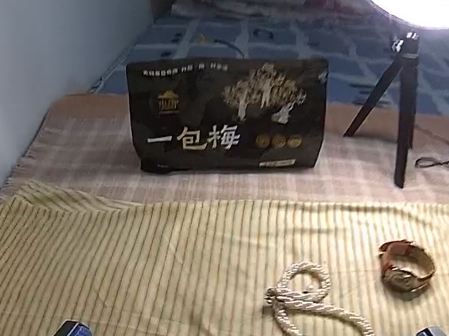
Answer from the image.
Prompt: How much is the distance from the black bag at pixel (199, 113) to the brown-strapped watch at pixel (400, 278)? Use cm.
Response: about 29.5 centimeters

Prompt: Distance of the brown-strapped watch from the lens? Use cm.
Response: about 36.5 centimeters

Prompt: I'd like the real length of the black bag, please. Use cm.
Response: about 23.7 centimeters

